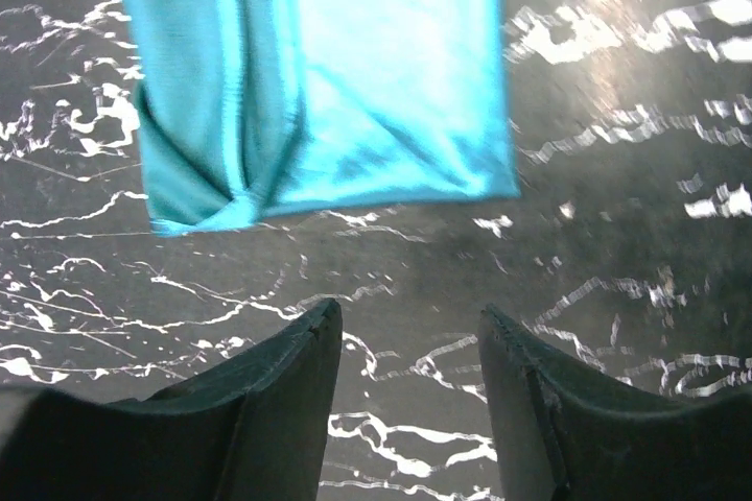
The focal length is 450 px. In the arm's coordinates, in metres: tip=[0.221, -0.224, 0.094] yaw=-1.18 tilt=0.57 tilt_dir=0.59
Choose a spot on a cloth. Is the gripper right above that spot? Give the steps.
Cloth: pixel (323, 103)
Spot straight below the gripper: (430, 240)
Offset right in the image ≈ -0.049 m
Offset up in the image ≈ 0.065 m
Image right, in the arm's axes = (cos(yaw), sin(yaw)) = (cos(-1.18), sin(-1.18)) = (0.381, -0.925)
Image up, in the arm's axes = (-sin(yaw), cos(yaw)) = (0.925, 0.381)
Move = offset right · image right + offset up · image up = -0.049 · (0.381, -0.925) + 0.065 · (0.925, 0.381) = (0.041, 0.070) m
Goal = tip + move = (0.221, -0.224) + (0.041, 0.070) = (0.262, -0.154) m
Distance to move = √(0.041² + 0.070²) = 0.081 m
Lined up (within 0.02 m)? 0.081 ≥ 0.02, so no
